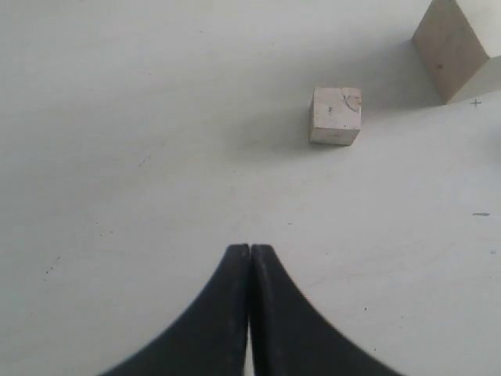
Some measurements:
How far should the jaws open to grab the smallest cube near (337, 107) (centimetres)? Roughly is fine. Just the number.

4

